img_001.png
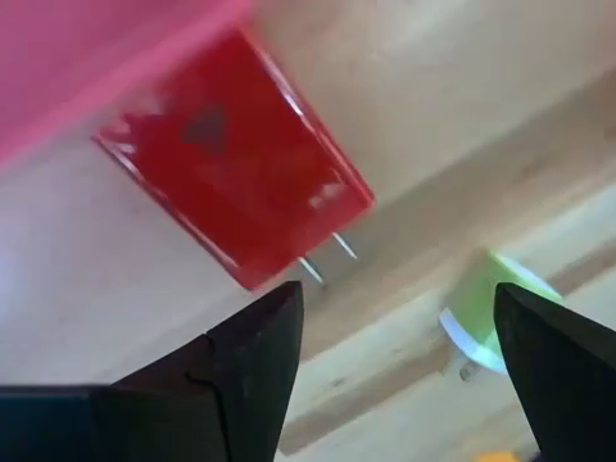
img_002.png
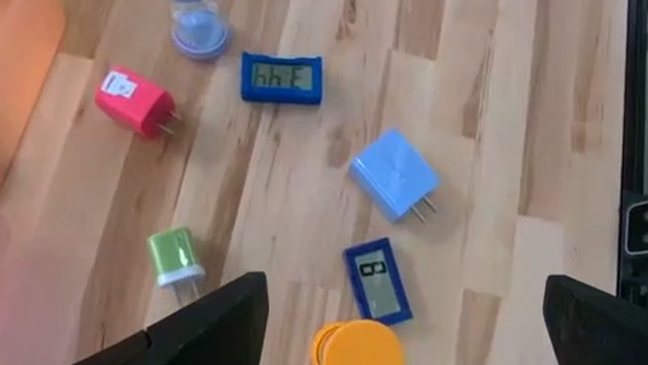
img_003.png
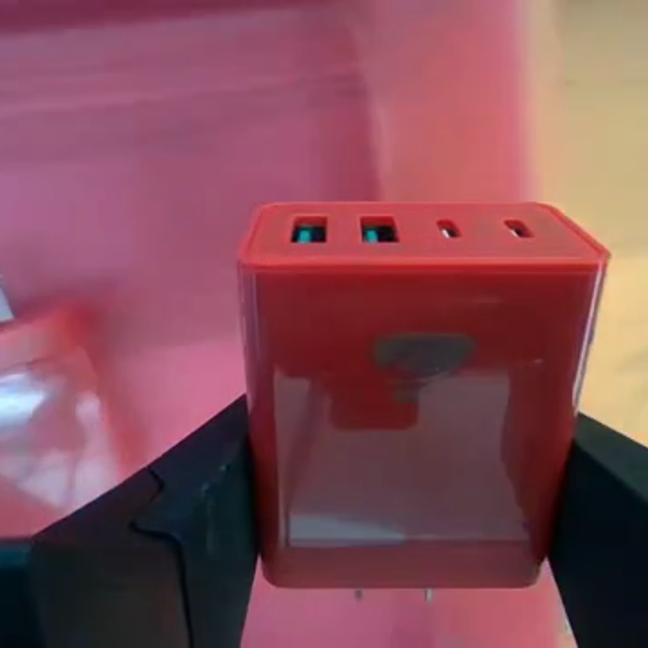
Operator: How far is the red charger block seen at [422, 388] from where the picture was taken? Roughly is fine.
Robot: It's about 77 millimeters away.
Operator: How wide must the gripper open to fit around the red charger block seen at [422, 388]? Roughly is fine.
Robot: I'd say 44 millimeters.
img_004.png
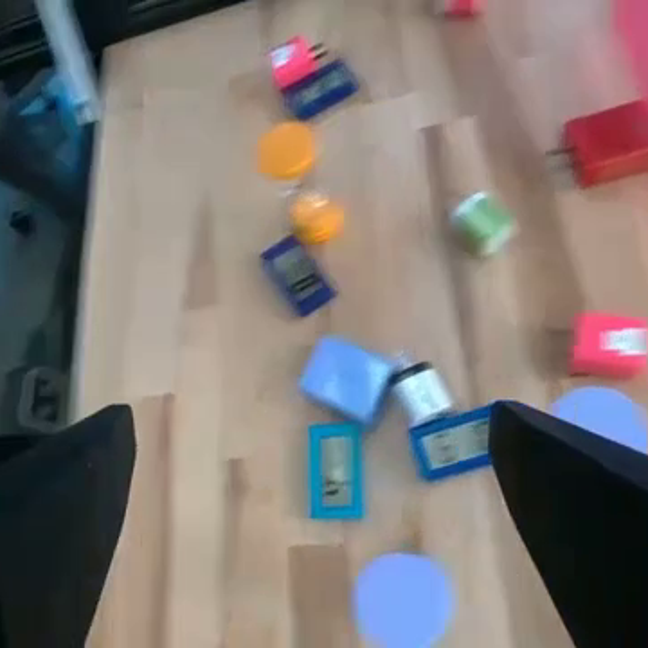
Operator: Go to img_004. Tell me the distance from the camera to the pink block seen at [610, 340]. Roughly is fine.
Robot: Approximately 349 millimeters.
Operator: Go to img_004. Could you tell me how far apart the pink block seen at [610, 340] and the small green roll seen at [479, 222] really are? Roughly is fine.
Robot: The distance is about 117 millimeters.
